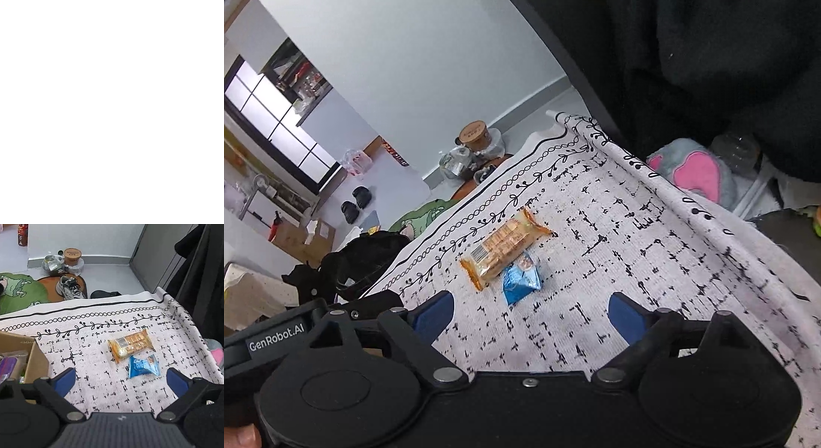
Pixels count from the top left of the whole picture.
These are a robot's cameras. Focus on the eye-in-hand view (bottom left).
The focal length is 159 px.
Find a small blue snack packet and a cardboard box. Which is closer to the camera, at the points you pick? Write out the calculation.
Small blue snack packet: pixel (143, 366), depth ~ 28.7 cm
Cardboard box: pixel (37, 358), depth ~ 19.8 cm
Comparison: 19.8 < 28.7
Closer: cardboard box
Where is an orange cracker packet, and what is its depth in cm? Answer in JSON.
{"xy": [131, 343], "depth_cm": 31.3}
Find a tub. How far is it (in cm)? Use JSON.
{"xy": [73, 255], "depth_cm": 101.2}
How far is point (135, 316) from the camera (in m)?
0.389
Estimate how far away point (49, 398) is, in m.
0.070
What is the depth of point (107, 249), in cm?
123.3
